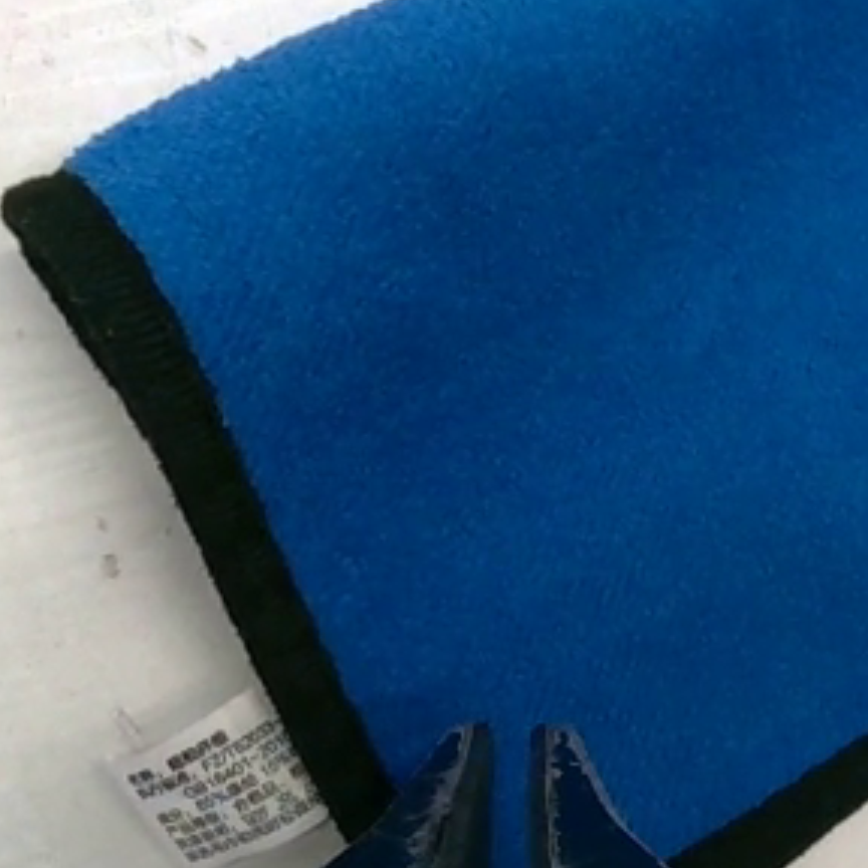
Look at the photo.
In comparison with the white label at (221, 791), is the blue towel at (745, 317) positioned left or right in the photo?

right

Looking at the gripper camera image, is the white label narrower than 5cm?

yes

Does the white label need to move down or up in the image so that it reaches the blue towel at (745, 317)?

up

